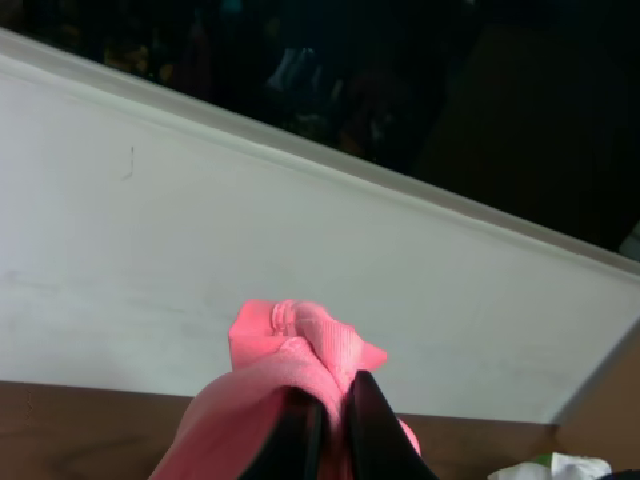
[INFO] depth at the spot at pixel (591, 114): 65.9 centimeters
[INFO] the spot at pixel (563, 91) depth value: 62.8 centimeters
[INFO] Distance (the spot at pixel (591, 114), the spot at pixel (126, 260)): 69.4 centimeters
[INFO] measured distance the spot at pixel (460, 316) to the spot at pixel (303, 378): 63.1 centimeters
[INFO] the spot at pixel (460, 316) behind the spot at pixel (303, 378) (depth): 58.3 centimeters
[INFO] depth to the spot at pixel (134, 398): 56.0 centimeters
[INFO] the spot at pixel (543, 74) depth estimate: 60.5 centimeters
